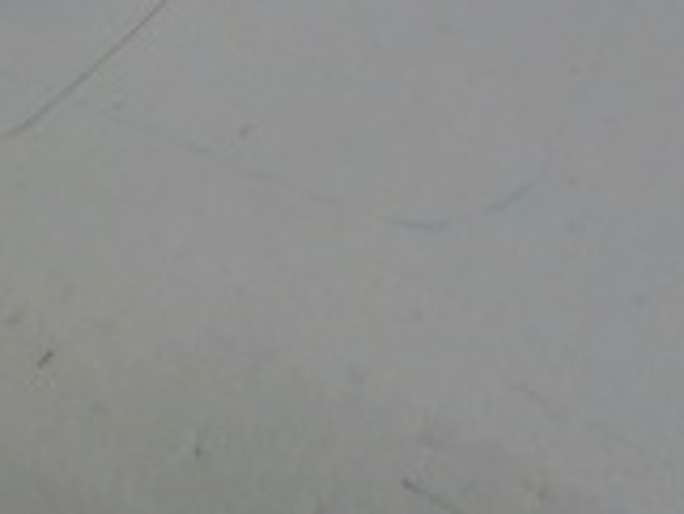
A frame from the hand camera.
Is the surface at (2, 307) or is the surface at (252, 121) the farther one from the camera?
the surface at (252, 121)

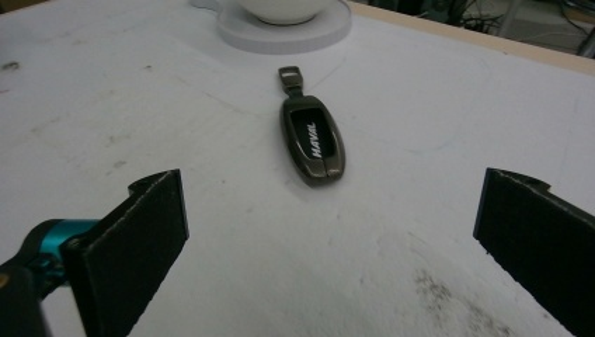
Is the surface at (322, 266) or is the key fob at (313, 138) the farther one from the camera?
the key fob at (313, 138)

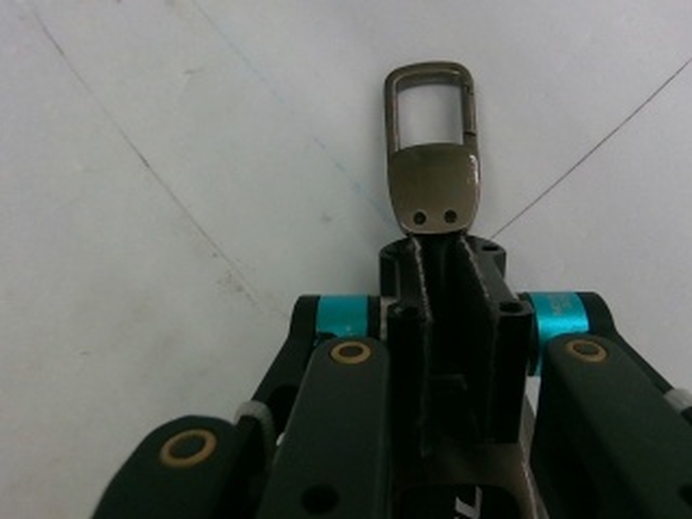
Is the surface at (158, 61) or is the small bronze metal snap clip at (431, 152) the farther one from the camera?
the surface at (158, 61)

